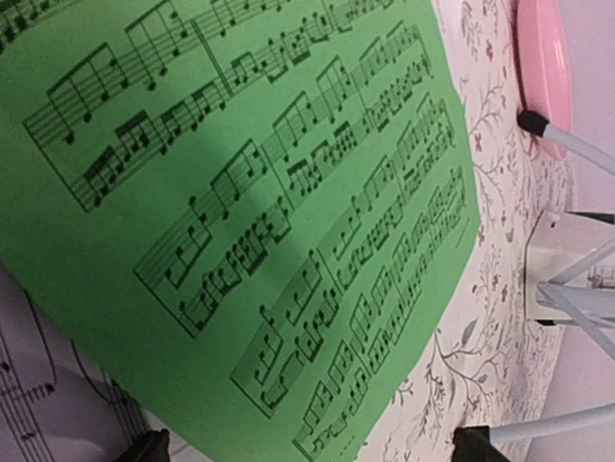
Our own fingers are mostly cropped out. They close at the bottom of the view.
### Which of the green music sheet at <210, 154> and the pink plate at <537, 74> is closer to the fingertips?
the green music sheet

